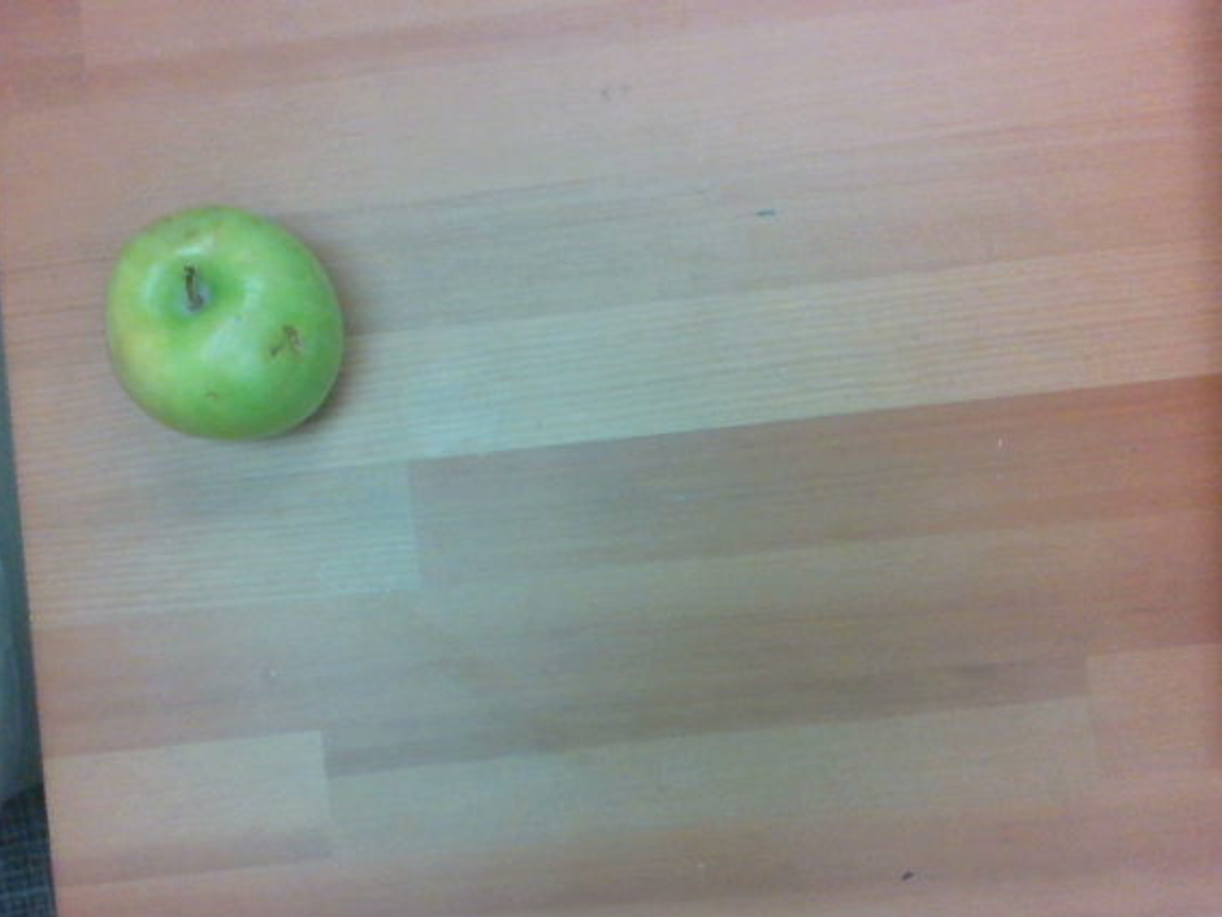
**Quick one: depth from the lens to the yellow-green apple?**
36.4 centimeters

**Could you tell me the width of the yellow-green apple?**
6.6 centimeters

